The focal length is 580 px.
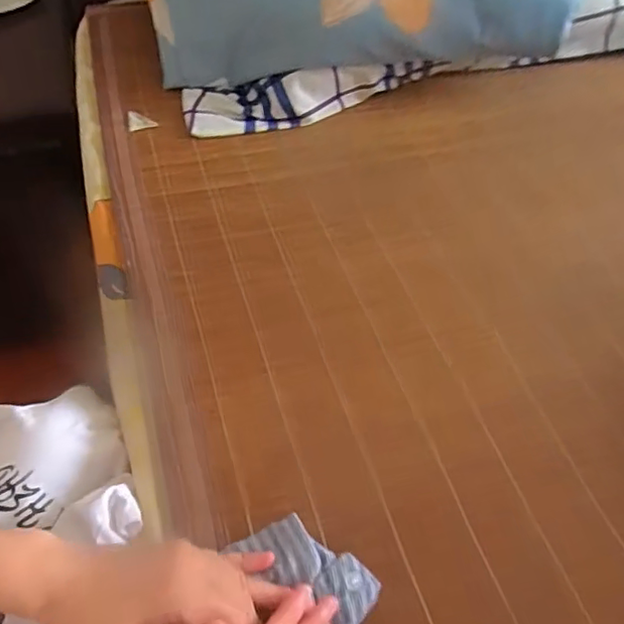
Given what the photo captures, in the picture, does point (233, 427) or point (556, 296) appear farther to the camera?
point (556, 296)

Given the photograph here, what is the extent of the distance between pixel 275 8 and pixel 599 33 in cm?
42.9

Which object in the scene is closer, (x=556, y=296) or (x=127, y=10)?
(x=556, y=296)

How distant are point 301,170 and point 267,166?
0.132 ft

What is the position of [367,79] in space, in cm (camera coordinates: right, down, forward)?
(6.3, -27.6, 71.1)

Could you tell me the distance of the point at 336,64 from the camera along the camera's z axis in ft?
2.268

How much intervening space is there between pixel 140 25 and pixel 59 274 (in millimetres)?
378

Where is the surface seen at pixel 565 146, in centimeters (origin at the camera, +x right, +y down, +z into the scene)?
(28.8, -18.9, 70.4)

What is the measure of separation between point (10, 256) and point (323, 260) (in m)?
0.527

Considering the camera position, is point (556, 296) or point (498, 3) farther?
point (498, 3)

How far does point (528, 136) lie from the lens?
0.716m

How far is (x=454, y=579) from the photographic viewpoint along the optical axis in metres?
0.396

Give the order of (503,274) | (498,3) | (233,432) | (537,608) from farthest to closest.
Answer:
(498,3) → (503,274) → (233,432) → (537,608)

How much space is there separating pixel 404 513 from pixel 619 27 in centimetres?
70.9

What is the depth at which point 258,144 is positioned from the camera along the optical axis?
68.4 centimetres

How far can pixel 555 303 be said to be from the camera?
0.555 m

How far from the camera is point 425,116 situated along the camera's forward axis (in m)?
0.729

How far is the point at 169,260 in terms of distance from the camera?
565mm

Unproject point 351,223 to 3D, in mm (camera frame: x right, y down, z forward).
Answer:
(38, -91, 611)

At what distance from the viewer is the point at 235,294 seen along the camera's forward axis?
0.544 metres

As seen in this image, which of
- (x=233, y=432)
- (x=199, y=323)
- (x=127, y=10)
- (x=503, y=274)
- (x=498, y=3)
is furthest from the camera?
(x=127, y=10)

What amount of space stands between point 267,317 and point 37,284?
520 mm

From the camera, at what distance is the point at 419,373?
506 mm
